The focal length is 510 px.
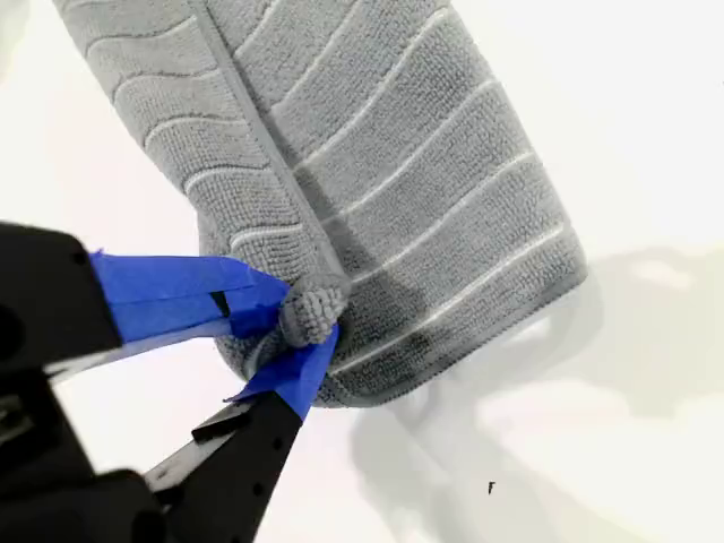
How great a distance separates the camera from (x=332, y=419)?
0.20 meters

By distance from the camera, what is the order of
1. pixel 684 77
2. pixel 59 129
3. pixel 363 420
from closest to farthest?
pixel 684 77
pixel 363 420
pixel 59 129

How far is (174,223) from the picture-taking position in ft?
0.82

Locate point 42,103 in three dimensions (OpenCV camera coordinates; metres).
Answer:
(-0.172, -0.089, 0.272)

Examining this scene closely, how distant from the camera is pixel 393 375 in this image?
0.556ft

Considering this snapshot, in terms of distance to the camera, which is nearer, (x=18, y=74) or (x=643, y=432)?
(x=643, y=432)

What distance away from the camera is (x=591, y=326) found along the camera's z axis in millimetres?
166

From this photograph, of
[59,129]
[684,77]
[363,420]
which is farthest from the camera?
[59,129]

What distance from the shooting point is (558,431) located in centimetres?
17.0

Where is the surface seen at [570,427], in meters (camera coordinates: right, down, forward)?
(0.067, 0.051, 0.168)

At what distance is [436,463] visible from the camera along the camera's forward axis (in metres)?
0.19

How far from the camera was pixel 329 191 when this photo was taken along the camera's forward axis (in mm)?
172

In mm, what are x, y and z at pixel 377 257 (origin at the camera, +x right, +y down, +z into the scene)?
(4, -4, 168)

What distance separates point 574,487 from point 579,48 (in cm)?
13.9

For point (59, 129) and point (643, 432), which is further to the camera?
point (59, 129)

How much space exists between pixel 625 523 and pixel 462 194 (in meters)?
0.12

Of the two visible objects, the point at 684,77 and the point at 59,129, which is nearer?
the point at 684,77

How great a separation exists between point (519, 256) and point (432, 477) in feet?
0.30

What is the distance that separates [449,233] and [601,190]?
52 mm

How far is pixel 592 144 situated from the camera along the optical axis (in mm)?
163

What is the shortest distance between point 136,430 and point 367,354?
0.15 meters

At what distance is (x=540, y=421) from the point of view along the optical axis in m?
0.17

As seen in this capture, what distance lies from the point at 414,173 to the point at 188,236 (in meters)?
0.13
